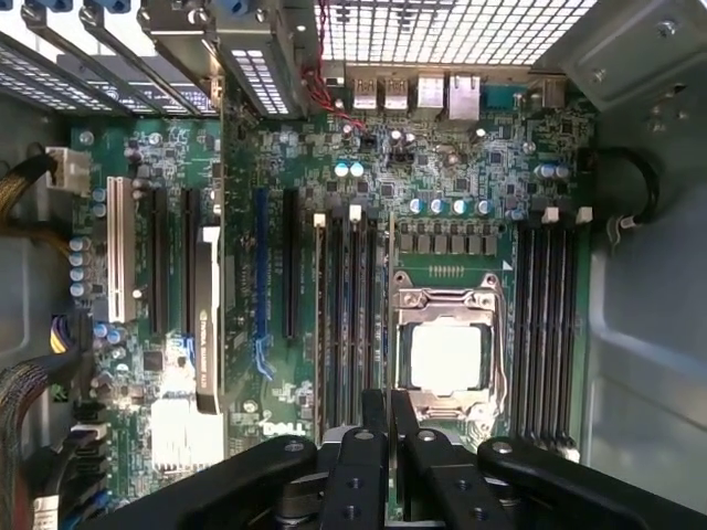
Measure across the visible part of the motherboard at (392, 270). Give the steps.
Real span ≈ 31.6 cm
Opposite edges: (82, 306), (588, 248)
Apparent span = sqrt((588 - 82)^2 + (306 - 248)^2) = 509 px
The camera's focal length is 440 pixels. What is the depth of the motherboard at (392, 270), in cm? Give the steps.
Distance from the camera = focal length * real span / apparent span = 440 * 31.6 / 509 = 27.3 cm
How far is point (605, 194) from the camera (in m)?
0.257
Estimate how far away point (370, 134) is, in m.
0.249
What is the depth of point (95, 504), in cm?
26.4
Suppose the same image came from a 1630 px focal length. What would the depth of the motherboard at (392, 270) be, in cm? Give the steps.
Distance from the camera = focal length * real span / apparent span = 1630 * 31.6 / 509 = 101.2 cm
